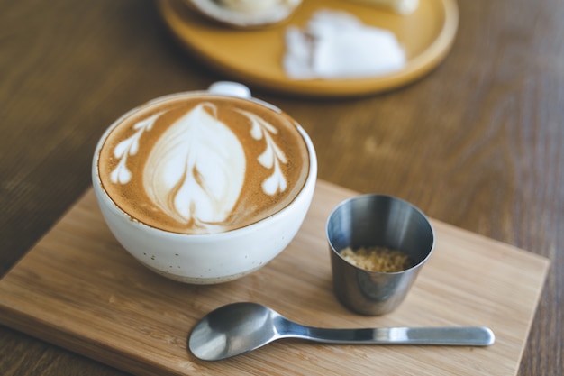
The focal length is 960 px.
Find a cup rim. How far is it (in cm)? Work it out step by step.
Pixel: (204, 236)
Opposite edges: (92, 162), (315, 169)
Apparent span = sqrt((315 - 92)^2 + (169 - 162)^2) = 223 px
Actual span ≈ 10.5 cm
Depth = focal length * actual span / apparent span = 960 * 10.5 / 223 = 45.2 cm
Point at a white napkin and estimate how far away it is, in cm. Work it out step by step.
Pixel: (340, 49)
Opposite edges: (286, 47), (403, 50)
Apparent span = sqrt((403 - 286)^2 + (50 - 47)^2) = 117 px
Actual span ≈ 8.0 cm
Depth = focal length * actual span / apparent span = 960 * 8.0 / 117 = 65.6 cm
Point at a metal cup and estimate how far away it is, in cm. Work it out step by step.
Pixel: (381, 233)
Opposite edges: (363, 314), (388, 196)
Apparent span = sqrt((388 - 363)^2 + (314 - 196)^2) = 121 px
Actual span ≈ 6.0 cm
Depth = focal length * actual span / apparent span = 960 * 6.0 / 121 = 47.6 cm
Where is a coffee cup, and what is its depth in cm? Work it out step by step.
Pixel: (205, 183)
Opposite edges: (94, 190), (315, 174)
Apparent span = sqrt((315 - 94)^2 + (190 - 174)^2) = 222 px
Actual span ≈ 10.4 cm
Depth = focal length * actual span / apparent span = 960 * 10.4 / 222 = 45.0 cm
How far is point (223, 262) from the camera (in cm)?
43.1
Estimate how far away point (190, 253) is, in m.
0.42
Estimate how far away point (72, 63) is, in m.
0.65
